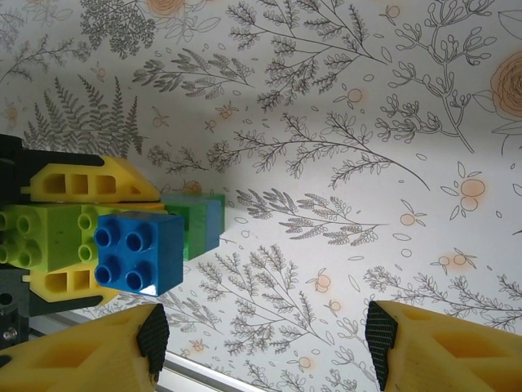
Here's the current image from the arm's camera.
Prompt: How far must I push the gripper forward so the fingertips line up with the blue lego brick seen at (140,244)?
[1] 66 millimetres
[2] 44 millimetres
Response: 2

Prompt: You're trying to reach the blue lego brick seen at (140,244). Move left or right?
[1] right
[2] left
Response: 2

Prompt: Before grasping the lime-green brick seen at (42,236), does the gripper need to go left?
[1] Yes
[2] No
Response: 1

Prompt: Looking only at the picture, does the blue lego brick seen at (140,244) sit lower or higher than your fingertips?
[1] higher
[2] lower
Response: 1

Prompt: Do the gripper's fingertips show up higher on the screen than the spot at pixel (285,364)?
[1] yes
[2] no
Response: 1

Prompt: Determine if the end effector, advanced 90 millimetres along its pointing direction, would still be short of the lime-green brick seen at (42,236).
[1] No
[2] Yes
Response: 1

